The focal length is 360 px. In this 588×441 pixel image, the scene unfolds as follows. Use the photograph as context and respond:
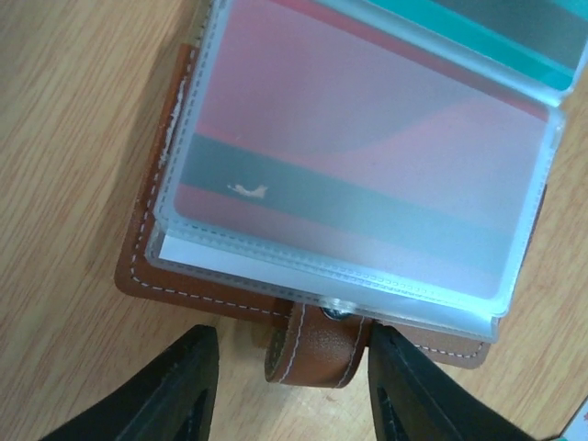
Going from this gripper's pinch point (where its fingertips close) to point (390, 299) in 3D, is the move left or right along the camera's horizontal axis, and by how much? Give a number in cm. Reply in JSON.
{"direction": "right", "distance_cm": 2.3}

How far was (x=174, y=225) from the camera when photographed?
0.076 m

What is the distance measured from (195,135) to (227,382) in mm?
69

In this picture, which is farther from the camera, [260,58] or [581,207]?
[581,207]

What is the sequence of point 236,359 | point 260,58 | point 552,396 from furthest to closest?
point 552,396 > point 236,359 > point 260,58

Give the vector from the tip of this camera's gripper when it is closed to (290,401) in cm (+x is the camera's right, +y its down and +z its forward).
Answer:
(-0.1, 2.0, 1.1)

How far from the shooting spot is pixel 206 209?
76 millimetres

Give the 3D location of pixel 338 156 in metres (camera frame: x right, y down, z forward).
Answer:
(0.011, -0.014, 0.081)

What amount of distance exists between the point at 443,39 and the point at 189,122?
0.062 metres

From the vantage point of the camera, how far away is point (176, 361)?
0.238ft

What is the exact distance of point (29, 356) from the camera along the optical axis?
0.089m

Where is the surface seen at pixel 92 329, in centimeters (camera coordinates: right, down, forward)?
(-5.1, 2.9, 9.1)

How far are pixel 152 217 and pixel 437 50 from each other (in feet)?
0.249

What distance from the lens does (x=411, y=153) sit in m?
0.084

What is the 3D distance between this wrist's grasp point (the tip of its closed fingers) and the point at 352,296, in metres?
0.023

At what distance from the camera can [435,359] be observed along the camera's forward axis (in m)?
0.107

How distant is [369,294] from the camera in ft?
0.279

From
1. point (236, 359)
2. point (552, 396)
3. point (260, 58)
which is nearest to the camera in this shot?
point (260, 58)

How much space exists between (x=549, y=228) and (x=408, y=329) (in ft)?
0.196

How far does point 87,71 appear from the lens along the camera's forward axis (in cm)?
8.2

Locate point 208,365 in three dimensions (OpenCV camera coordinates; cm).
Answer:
(-2.1, 3.8, 9.2)

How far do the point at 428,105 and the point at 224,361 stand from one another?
0.279 ft

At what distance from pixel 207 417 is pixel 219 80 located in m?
0.081

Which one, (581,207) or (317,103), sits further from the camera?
(581,207)

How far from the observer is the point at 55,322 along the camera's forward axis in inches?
3.51

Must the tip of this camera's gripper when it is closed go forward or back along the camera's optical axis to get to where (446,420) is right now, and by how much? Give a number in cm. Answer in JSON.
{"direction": "back", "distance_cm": 4.0}

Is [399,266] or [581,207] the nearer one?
[399,266]
